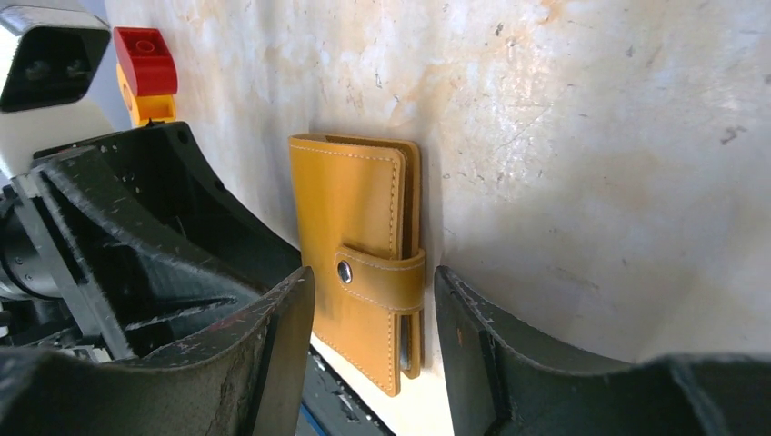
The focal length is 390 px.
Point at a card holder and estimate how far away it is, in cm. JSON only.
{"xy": [355, 172], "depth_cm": 15.1}
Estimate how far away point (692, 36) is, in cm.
7.9
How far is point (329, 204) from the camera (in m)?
0.168
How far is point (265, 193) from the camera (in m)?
0.259
